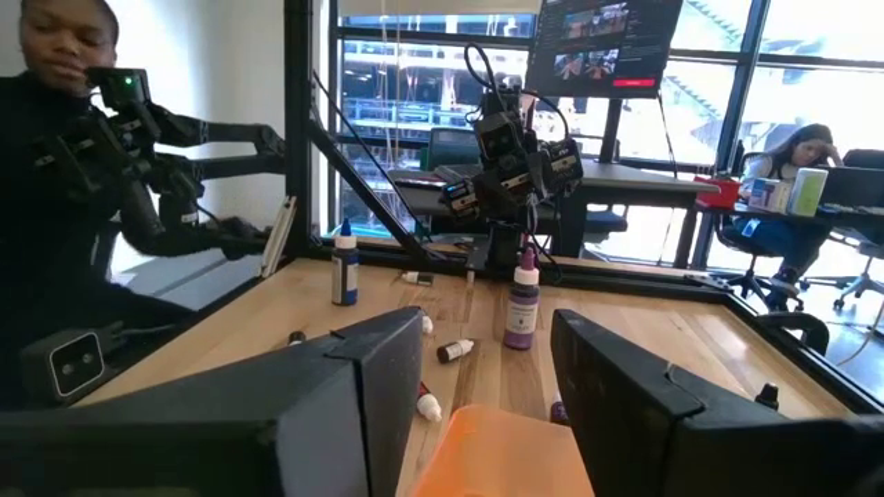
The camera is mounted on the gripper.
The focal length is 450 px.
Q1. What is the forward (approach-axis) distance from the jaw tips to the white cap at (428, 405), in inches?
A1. 8.9 in

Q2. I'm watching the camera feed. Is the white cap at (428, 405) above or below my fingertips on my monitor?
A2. Below

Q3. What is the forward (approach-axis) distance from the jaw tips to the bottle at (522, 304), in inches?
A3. 14.5 in

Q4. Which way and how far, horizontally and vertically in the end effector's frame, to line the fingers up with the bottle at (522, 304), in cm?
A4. Right by 7.1 cm, down by 18.6 cm

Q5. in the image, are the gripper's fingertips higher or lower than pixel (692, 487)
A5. Higher

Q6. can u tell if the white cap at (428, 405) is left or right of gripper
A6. Left

